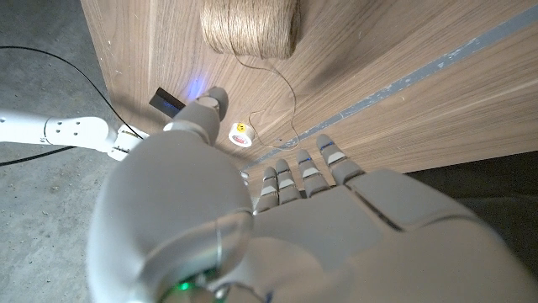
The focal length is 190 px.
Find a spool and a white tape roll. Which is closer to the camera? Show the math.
Spool: at (249, 26), depth ≈ 20.7 cm
White tape roll: at (241, 131), depth ≈ 47.7 cm
Depths: 20.7 < 47.7
Answer: spool
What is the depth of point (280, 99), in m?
0.38
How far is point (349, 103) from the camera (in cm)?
34.3
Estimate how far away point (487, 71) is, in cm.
24.3
